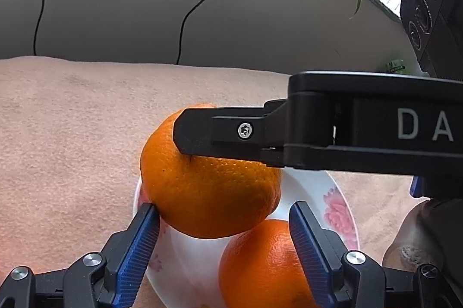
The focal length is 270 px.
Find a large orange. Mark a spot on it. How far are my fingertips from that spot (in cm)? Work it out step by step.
Where the fingertips would meet: at (225, 207), depth ≈ 13.1 cm
Large orange: at (203, 197), depth ≈ 10.6 cm
Forward = object depth - fingertip depth = 10.6 - 13.1 = -2.5 cm
Right of the fingertips ≈ -0.9 cm
Down from the fingertips ≈ -1.1 cm
Total distance = √(forward² + right² + down²) = √((-2.5)² + (-0.9)² + (-1.1)²) = 2.9 cm
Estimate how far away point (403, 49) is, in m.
0.70
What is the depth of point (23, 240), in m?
0.12
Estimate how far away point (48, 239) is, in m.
0.13
